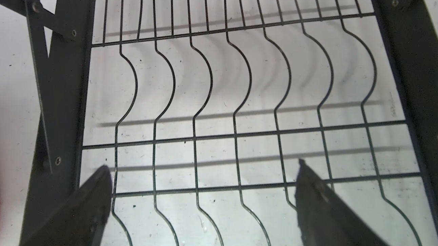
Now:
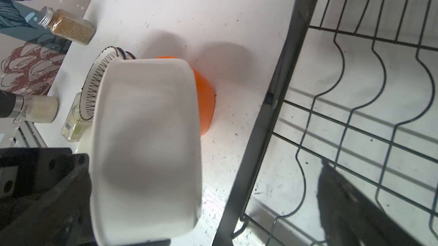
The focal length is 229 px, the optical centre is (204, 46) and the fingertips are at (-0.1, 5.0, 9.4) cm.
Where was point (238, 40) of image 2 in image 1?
[17, 93]
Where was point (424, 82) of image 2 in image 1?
[203, 65]
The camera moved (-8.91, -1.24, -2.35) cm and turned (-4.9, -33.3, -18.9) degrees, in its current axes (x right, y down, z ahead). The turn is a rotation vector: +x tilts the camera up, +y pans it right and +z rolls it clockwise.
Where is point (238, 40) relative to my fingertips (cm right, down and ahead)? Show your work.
Match in image 1: (17, 93)
Lens distortion: small
With the camera's turn undone = (17, 93) rotated by (4.9, 33.3, 18.9) degrees = (178, 35)
Disparity in x = 178 - 238 = -60 px
Pixels from centre = 178 - 204 = -26 px
Depth = (focal length * move right - pixels from centre * move ahead) / disparity = (229 * (-8.91) - (-26) * (-2.35)) / (-60) = (-2040.39 - 61.1) / (-60) = -2101.49 / (-60) = 35.0 cm
Right of the camera = (x - centre x) * depth / focal length = (238 - 204) * 35.0 / 229 = 5.2 cm
Down from the camera = (y - centre y) * depth / focal length = (40 - 46) * 35.0 / 229 = -0.9 cm
From the fingertips = (right, down, depth) - fingertips = (5.2, -0.9, 35.0) - (-0.1, 5.0, 9.4) = (5.3, -5.9, 25.6) cm
Would the fingertips close on that exact spot? no
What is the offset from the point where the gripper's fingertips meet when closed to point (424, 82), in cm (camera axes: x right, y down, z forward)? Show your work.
Match in image 1: (203, 65)
Lens distortion: small
With the camera's turn undone = (203, 65) rotated by (4.9, 33.3, 18.9) degrees = (345, 70)
Disparity in x = 345 - 424 = -79 px
Pixels from centre = 345 - 204 = 141 px
Depth = (focal length * move right - pixels from centre * move ahead) / disparity = (229 * (-8.91) - 141 * (-2.35)) / (-79) = (-2040.39 - (-331.35)) / (-79) = -1709.04 / (-79) = 21.6 cm
Right of the camera ≈ 20.8 cm
Down from the camera ≈ 3.2 cm
From the fingertips = (right, down, depth) - fingertips = (20.8, 3.2, 21.6) - (-0.1, 5.0, 9.4) = (20.9, -1.8, 12.2) cm
Would the fingertips close on that exact spot? no
